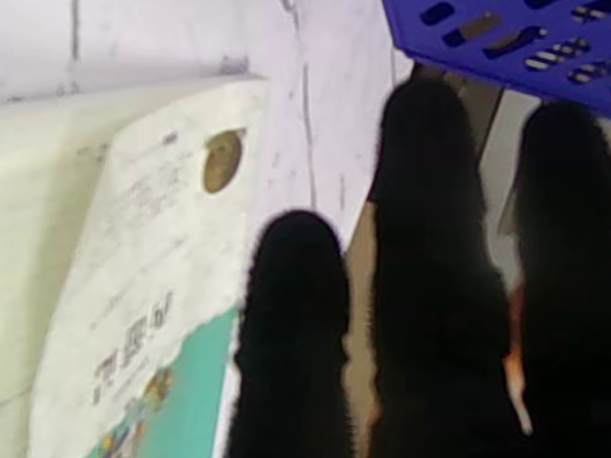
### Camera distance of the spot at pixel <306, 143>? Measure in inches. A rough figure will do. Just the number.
17

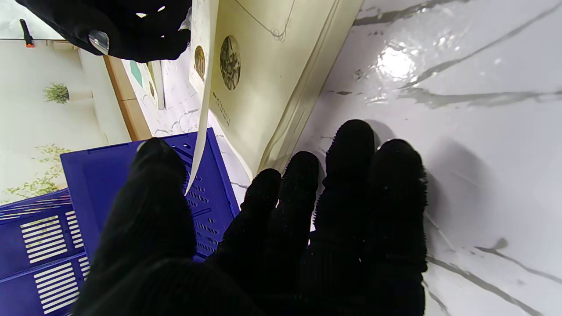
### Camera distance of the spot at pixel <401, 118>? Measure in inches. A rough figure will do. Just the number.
4

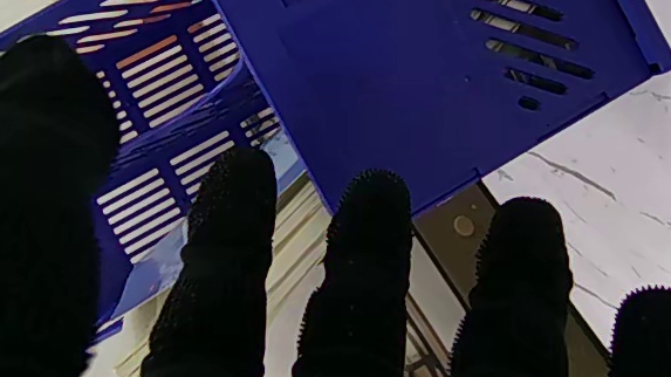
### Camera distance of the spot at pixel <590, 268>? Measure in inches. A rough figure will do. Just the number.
14

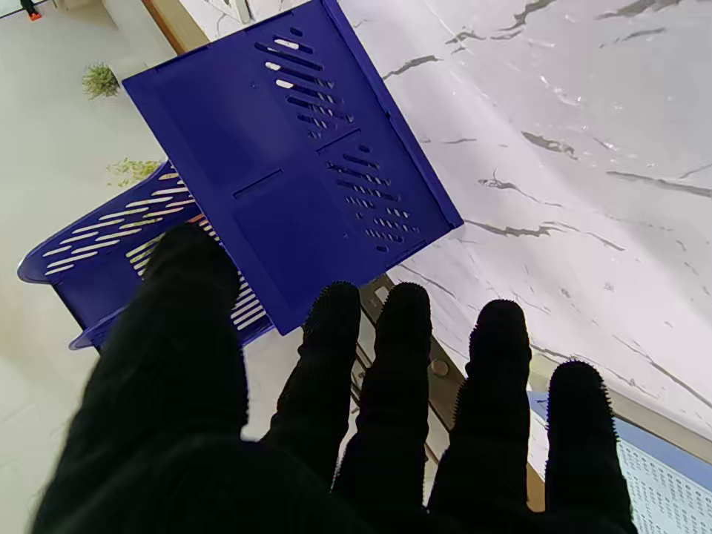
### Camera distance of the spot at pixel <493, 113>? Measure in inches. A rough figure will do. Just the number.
7

